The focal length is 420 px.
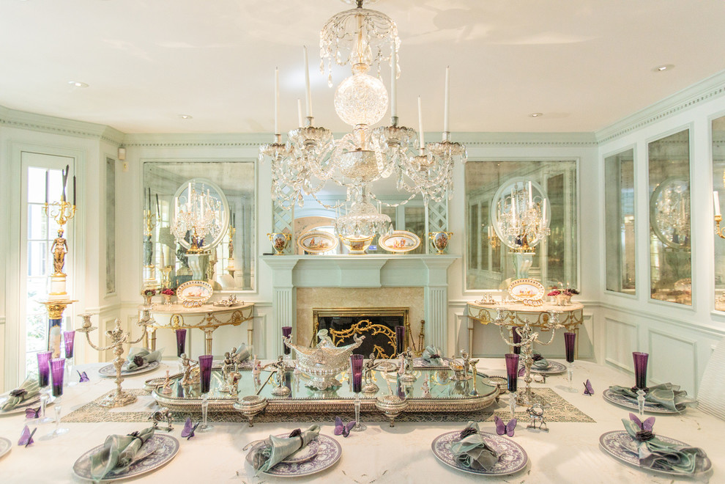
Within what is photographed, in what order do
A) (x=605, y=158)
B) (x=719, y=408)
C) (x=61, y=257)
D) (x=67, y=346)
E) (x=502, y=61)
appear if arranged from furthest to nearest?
(x=605, y=158), (x=61, y=257), (x=502, y=61), (x=67, y=346), (x=719, y=408)

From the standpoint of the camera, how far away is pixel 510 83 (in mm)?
2902

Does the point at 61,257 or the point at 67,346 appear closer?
the point at 67,346

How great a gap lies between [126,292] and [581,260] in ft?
14.7

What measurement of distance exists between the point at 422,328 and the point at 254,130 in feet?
8.17

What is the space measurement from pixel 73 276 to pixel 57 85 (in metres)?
1.66

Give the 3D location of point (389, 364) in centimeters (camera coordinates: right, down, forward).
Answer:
(14, 62, 214)

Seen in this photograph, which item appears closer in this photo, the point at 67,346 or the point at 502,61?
the point at 67,346

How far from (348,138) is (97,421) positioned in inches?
57.7

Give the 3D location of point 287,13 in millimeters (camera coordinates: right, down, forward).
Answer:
(-365, -1109, 2051)

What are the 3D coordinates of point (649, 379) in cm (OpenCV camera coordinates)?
(233, 111, 342)

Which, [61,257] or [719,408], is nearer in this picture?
[719,408]

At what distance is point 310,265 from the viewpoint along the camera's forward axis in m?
4.03

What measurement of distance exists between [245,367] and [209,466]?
874 millimetres

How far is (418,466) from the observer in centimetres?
122

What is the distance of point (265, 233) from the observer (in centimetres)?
416

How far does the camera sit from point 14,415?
161cm

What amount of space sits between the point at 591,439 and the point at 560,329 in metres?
2.86

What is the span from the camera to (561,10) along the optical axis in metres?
2.03

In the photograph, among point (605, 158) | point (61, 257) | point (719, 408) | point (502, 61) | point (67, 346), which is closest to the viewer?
point (719, 408)

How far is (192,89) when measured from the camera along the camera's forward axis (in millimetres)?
3008

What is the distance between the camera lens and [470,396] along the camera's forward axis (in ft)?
5.28

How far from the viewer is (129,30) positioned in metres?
2.20
